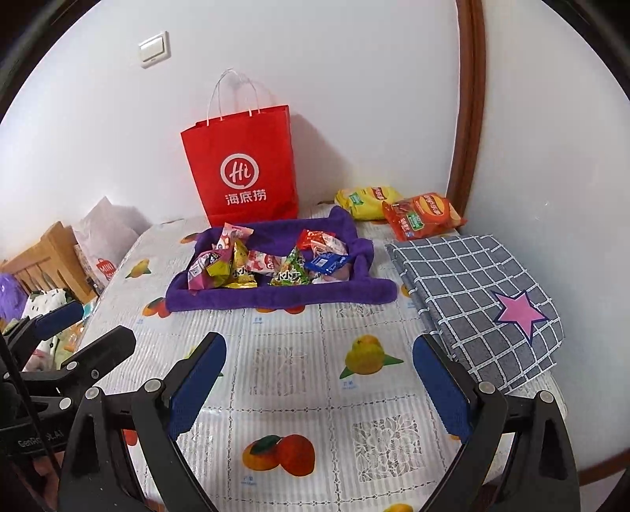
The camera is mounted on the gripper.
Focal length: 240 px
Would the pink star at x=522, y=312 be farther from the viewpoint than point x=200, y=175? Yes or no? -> No
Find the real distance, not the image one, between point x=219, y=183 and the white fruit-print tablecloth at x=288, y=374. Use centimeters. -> 41.7 centimeters
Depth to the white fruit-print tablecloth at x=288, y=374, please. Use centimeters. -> 29.3 centimeters
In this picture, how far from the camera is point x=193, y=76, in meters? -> 0.385 meters
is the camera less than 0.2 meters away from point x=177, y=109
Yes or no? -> No
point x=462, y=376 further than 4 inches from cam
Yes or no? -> No
